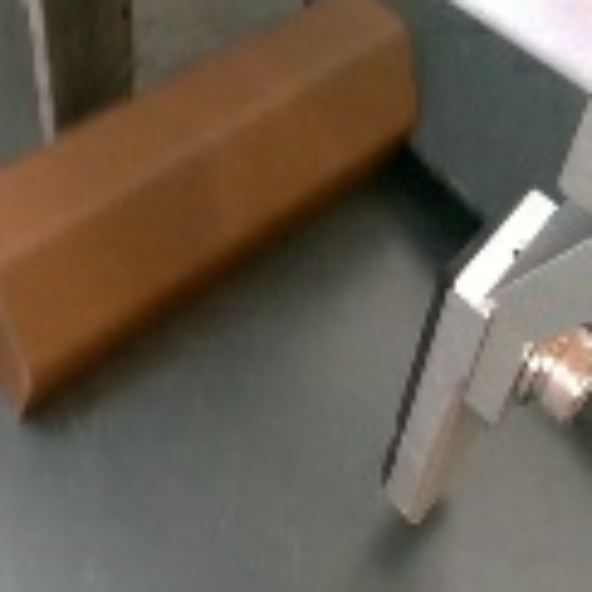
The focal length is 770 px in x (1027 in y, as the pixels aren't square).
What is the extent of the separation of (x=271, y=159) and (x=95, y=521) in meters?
0.064

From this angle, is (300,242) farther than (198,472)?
Yes

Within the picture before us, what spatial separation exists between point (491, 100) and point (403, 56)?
2.0 centimetres

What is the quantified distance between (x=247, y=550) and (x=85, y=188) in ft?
0.180

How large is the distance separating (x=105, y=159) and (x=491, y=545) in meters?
0.086

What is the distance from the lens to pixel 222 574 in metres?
0.127

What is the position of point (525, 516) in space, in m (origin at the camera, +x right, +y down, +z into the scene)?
(0.042, 0.030, 0.144)

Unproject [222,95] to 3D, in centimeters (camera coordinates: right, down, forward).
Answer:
(-1.4, -2.9, 15.2)

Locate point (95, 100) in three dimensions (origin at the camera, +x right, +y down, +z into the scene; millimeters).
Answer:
(-43, -32, 165)

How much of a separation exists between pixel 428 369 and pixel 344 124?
0.061 metres

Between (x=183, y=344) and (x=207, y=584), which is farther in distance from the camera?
(x=183, y=344)

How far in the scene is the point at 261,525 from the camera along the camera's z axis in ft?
0.440

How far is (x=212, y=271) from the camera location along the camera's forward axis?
0.151m

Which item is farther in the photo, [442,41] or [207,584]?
[442,41]

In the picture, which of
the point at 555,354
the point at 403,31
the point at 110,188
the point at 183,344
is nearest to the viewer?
the point at 555,354

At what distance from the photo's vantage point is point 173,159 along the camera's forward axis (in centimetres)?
14.1

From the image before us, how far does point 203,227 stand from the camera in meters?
0.146

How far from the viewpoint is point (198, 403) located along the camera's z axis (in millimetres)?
148

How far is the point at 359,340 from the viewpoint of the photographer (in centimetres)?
16.3

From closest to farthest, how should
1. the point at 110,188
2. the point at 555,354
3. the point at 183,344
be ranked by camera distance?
the point at 555,354 < the point at 110,188 < the point at 183,344

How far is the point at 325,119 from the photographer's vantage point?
0.541ft

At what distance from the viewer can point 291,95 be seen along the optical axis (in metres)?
0.159

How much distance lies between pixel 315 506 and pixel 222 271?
40 mm
